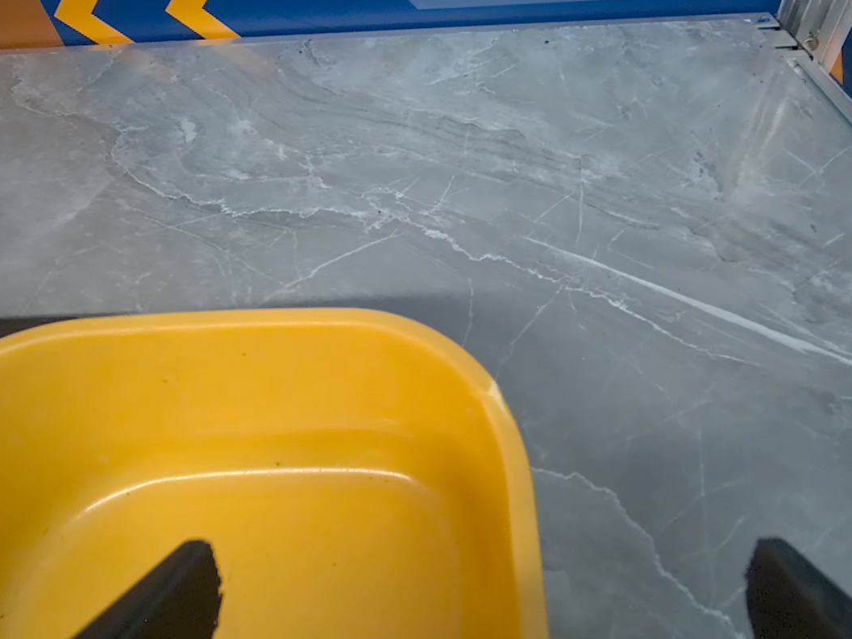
Input: Along the approach direction, how far is the shallow yellow plastic tray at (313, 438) past the fingertips? I need it in m.
Output: About 0.070 metres
Input: Is the shallow yellow plastic tray to the gripper's left or to its right?
Output: Left
